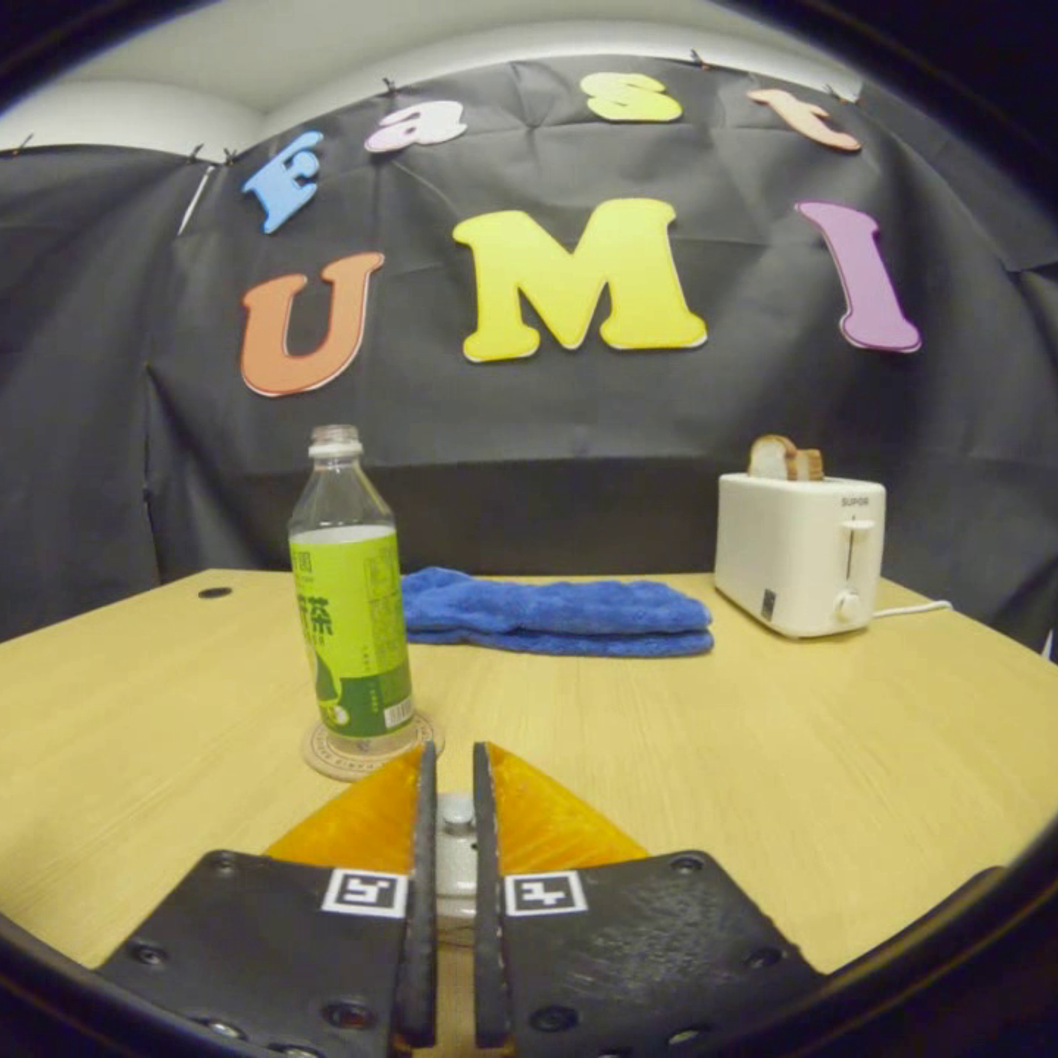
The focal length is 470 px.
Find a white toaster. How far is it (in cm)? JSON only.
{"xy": [800, 526], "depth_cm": 34.5}
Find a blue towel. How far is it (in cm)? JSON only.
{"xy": [604, 619], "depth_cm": 41.5}
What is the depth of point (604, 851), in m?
0.076
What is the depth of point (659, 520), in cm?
59.6
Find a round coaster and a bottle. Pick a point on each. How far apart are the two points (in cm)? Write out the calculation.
Round coaster: pixel (343, 766), depth ≈ 23.9 cm
Bottle: pixel (343, 531), depth ≈ 24.1 cm
Gap across the image ≈ 15.6 cm
Depth gap = 24.1 - 23.9 = 0.2 cm
Distance = √(gap across the image² + depth gap²) = √(15.6² + 0.2²) = 15.6 cm
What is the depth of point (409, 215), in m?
0.658
